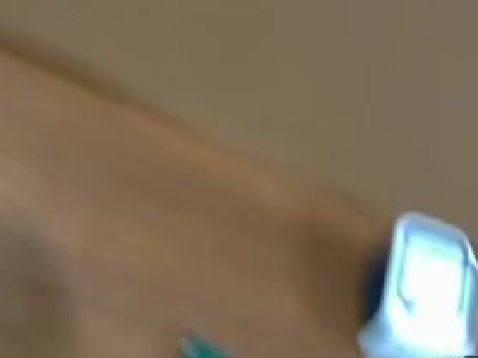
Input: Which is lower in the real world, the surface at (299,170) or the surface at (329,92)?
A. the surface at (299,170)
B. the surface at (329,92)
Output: A
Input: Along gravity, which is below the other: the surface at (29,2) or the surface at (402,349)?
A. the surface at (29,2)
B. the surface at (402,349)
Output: B
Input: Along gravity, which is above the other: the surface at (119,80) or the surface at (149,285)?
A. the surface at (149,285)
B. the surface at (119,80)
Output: B
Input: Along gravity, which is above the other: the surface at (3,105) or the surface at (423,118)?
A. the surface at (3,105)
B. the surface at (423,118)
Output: B
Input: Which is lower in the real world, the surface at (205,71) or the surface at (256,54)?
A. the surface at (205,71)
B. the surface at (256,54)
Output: A
